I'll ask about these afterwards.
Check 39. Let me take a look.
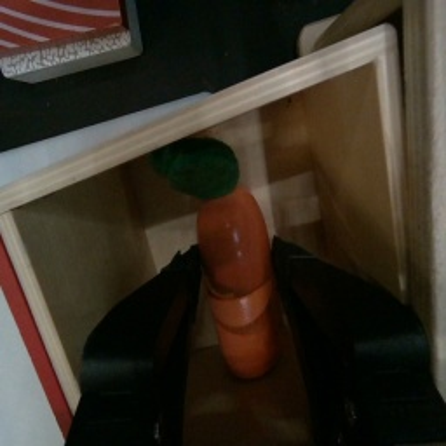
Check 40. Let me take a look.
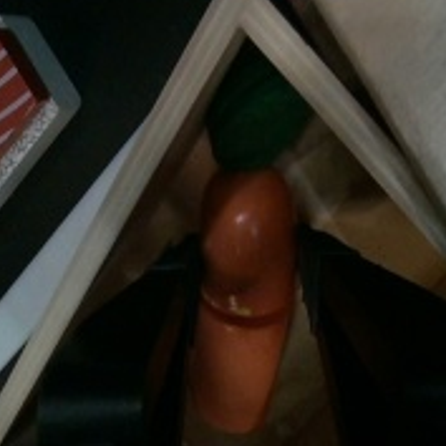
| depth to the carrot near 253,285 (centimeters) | 13 |
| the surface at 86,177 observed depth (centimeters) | 19 |
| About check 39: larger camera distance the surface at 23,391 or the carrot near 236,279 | surface at 23,391 |
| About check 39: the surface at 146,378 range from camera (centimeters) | 7 |
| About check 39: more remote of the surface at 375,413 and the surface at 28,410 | surface at 28,410 |
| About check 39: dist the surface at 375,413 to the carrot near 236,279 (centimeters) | 7 |
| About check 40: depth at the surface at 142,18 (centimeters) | 16 |
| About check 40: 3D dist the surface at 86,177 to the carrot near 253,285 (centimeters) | 10 |
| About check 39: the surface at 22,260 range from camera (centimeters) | 8 |
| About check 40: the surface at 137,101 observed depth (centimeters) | 17 |
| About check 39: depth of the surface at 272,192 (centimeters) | 17 |
